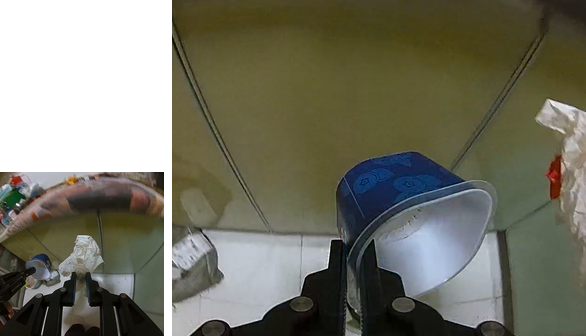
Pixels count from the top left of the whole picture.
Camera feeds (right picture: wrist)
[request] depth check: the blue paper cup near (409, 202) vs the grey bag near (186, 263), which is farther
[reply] The grey bag
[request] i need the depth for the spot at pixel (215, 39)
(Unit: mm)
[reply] 196 mm
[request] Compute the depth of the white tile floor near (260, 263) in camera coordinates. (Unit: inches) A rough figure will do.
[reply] 27 in
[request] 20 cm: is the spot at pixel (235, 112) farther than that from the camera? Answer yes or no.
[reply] Yes
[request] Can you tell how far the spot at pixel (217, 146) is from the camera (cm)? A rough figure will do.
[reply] 34 cm
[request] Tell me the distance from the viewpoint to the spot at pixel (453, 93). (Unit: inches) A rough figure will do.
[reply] 11 in
